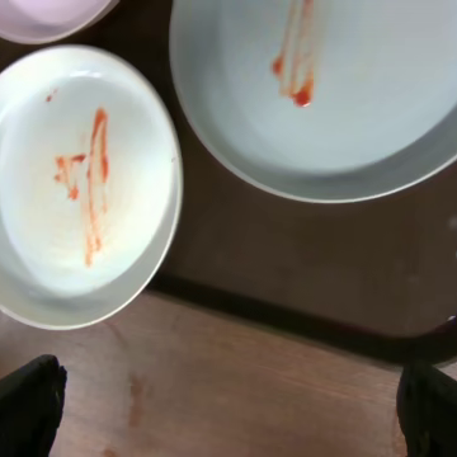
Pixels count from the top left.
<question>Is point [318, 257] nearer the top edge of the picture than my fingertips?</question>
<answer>Yes.</answer>
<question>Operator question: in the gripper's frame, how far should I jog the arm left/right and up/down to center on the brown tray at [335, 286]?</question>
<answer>Right: 64 millimeters and down: 66 millimeters.</answer>
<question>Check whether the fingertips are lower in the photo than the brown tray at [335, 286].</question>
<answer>Yes.</answer>
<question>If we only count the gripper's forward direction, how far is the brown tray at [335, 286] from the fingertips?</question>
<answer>Approximately 142 millimeters.</answer>
